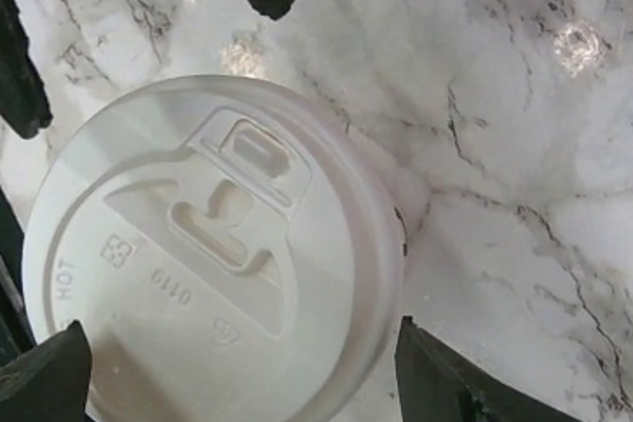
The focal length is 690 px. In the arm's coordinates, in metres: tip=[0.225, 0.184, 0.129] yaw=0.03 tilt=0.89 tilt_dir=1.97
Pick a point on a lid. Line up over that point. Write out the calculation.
Lid: pixel (213, 292)
Spot straight below the gripper: (240, 347)
Offset right in the image ≈ -0.004 m
Offset up in the image ≈ 0.013 m
Image right, in the arm's axes = (cos(yaw), sin(yaw)) = (cos(0.03), sin(0.03)) = (1.000, 0.030)
Image up, in the arm's axes = (-sin(yaw), cos(yaw)) = (-0.030, 1.000)
Move = offset right * image right + offset up * image up = -0.004 * (1.000, 0.030) + 0.013 * (-0.030, 1.000) = (-0.004, 0.013) m
Goal = tip + move = (0.225, 0.184) + (-0.004, 0.013) = (0.221, 0.197) m
Distance to move = sqrt((-0.004)^2 + 0.013^2) = 0.014 m
Already lined up (within 0.02 m)? 0.014 < 0.02, so yes
